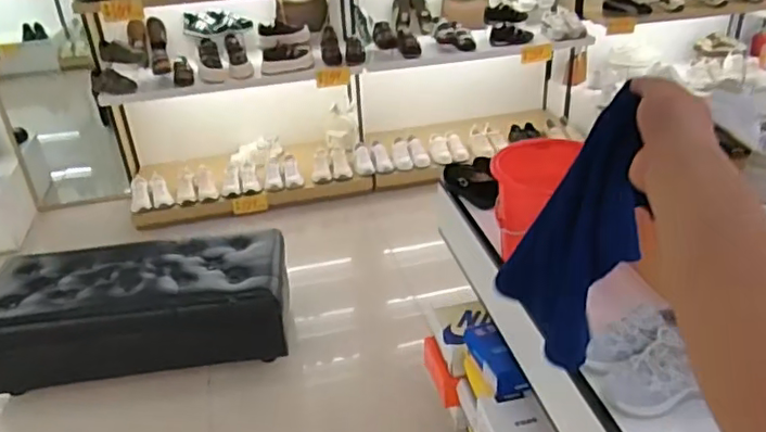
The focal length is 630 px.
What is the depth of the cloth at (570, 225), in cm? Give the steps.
Edges: (641, 97), (525, 310)
Real size ≈ 23.8 cm
Size in pixels = √((641 - 525)² + (310 - 97)²) = 243 px
Distance = focal length × real size / size in pixels = 630 × 23.8 / 243 = 61.7 cm
